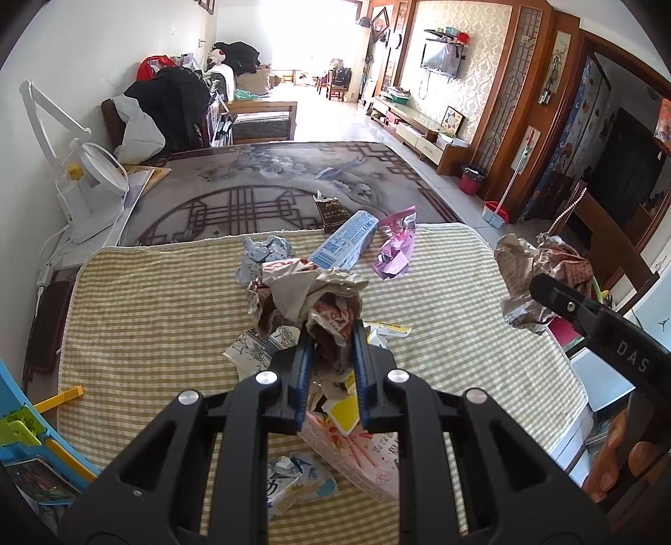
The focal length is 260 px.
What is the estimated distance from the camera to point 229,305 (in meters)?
0.302

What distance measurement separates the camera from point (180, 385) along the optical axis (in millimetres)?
222

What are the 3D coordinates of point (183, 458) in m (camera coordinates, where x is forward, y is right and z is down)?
(0.040, -0.036, 0.046)

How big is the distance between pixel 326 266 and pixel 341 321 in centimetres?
19.9

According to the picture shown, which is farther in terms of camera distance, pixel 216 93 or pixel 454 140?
pixel 454 140

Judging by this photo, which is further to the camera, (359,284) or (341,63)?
(341,63)

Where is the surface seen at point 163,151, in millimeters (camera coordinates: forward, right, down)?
(567, -482, -316)

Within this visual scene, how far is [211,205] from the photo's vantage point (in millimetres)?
434

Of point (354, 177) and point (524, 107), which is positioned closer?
point (354, 177)

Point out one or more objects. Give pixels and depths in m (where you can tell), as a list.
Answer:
- pink wrapper (396, 247): 0.348 m
- yellow-checked cloth (146, 315): 0.266 m
- blue-white carton (344, 245): 0.333 m
- crumpled brown paper wad (318, 297): 0.112 m
- patterned tabletop (260, 180): 0.510 m
- white lamp (92, 184)

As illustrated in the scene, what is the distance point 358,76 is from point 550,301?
5268 mm

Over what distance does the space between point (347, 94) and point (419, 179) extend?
467.6 cm

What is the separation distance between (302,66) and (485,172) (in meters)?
4.027

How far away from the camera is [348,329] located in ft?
0.353

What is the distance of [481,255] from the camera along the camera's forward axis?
442 mm

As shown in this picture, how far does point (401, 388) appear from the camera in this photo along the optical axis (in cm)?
6.9

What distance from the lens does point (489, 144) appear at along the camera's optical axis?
6.780 ft

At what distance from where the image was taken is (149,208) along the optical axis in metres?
0.408
